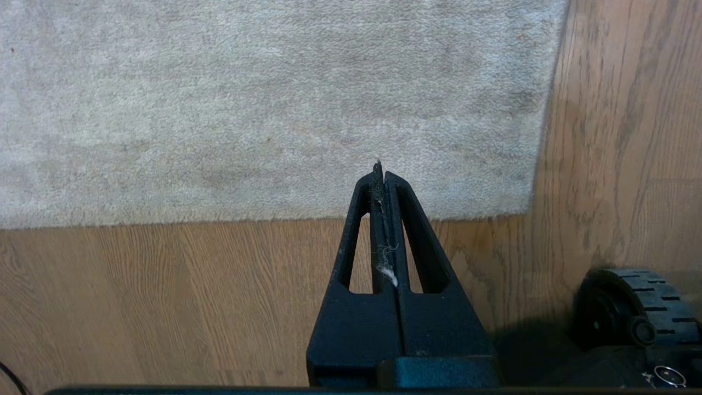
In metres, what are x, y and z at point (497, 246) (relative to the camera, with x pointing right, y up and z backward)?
(0.210, -0.061, -0.508)

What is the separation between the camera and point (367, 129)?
441mm

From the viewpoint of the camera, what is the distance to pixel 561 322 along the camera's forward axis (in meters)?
0.552

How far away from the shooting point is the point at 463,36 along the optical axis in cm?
39.8

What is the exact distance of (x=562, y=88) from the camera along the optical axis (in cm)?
42.5

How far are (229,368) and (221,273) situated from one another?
19.5 centimetres

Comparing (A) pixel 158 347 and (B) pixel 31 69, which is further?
(A) pixel 158 347

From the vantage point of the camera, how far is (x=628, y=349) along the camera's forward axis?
1.155ft

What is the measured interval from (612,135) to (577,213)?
0.109 metres

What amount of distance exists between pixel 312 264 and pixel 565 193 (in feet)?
1.195

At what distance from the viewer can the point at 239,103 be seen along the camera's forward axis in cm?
43.5

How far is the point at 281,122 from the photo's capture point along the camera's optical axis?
0.441 m

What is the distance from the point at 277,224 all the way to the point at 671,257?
0.565 metres

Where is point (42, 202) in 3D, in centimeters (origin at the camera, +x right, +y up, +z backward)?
(-45.0, 0.1, -51.1)

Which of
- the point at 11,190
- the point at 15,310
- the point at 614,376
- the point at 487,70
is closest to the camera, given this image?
the point at 614,376

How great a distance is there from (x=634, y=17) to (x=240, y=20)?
0.444 meters

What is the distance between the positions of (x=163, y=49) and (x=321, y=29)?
189mm

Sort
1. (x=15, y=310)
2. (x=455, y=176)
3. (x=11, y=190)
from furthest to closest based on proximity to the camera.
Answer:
(x=15, y=310), (x=11, y=190), (x=455, y=176)

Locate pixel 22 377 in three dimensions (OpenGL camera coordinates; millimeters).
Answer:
(-613, -325, -658)

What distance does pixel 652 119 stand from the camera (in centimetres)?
43.3

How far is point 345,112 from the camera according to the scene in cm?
43.4

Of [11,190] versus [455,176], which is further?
[11,190]

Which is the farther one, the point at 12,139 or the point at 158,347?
the point at 158,347
